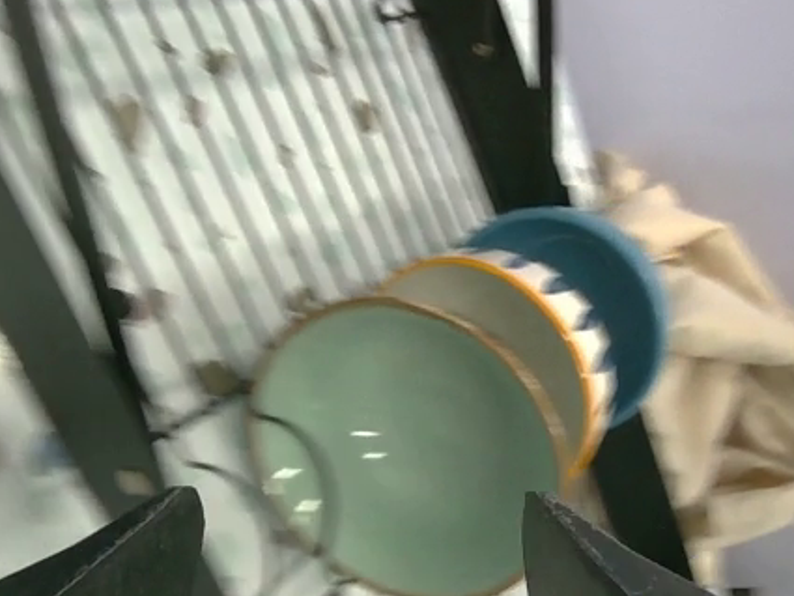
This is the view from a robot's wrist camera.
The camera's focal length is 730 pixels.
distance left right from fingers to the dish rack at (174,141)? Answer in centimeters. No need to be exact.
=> 8 centimeters left.
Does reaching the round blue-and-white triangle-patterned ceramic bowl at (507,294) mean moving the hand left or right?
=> Right.
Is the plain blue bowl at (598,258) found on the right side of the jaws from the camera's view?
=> Yes.
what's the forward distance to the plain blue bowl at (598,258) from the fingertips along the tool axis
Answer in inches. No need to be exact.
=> Roughly 7 inches.
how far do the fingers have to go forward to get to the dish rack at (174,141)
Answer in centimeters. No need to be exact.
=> Roughly 18 centimeters.
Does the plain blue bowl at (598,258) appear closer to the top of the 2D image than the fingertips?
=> Yes.
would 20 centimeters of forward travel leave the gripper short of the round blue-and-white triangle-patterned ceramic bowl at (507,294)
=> No.
